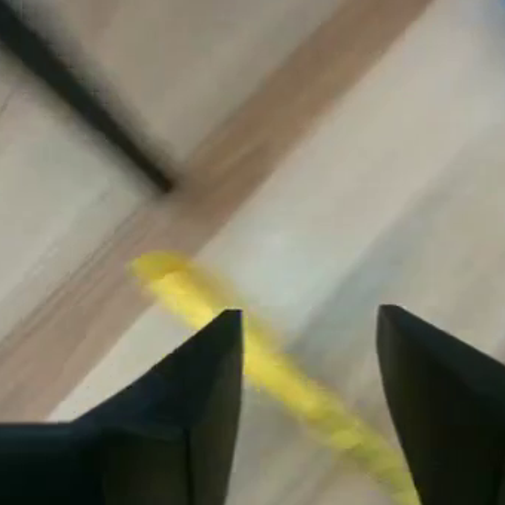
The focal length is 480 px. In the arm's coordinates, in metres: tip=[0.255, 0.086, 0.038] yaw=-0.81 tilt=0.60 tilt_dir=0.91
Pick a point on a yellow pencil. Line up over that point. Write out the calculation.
Yellow pencil: pixel (183, 290)
Going straight down, the gripper lands at: (312, 342)
Gap right in the image ~ -0.046 m
Gap up in the image ~ 0.019 m
Image right, in the arm's axes = (cos(yaw), sin(yaw)) = (cos(-0.81), sin(-0.81)) = (0.689, -0.724)
Image up, in the arm's axes = (-sin(yaw), cos(yaw)) = (0.724, 0.689)
Move = gap right * image right + gap up * image up = -0.046 * (0.689, -0.724) + 0.019 * (0.724, 0.689) = (-0.018, 0.046) m
New position = tip + move = (0.255, 0.086) + (-0.018, 0.046) = (0.237, 0.132) m
Length of the move = sqrt((-0.018)**2 + 0.046**2) = 0.049 m
Lined up to begin with (within 0.02 m)? 0.049 >= 0.02, so no
